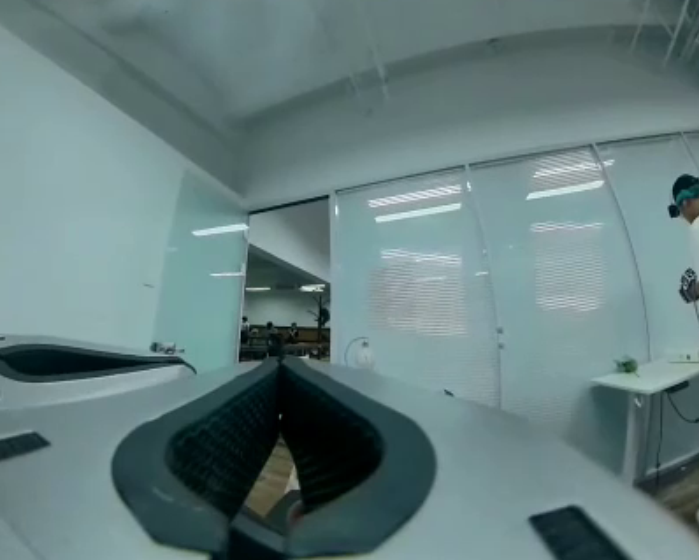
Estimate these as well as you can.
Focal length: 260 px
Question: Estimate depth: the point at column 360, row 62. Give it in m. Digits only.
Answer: 1.90

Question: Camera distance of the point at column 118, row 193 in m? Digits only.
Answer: 1.21

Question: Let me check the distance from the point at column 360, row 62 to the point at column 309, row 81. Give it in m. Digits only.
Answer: 0.52

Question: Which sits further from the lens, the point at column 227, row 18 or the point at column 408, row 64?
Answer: point at column 408, row 64

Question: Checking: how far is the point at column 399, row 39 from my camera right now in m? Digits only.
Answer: 1.69

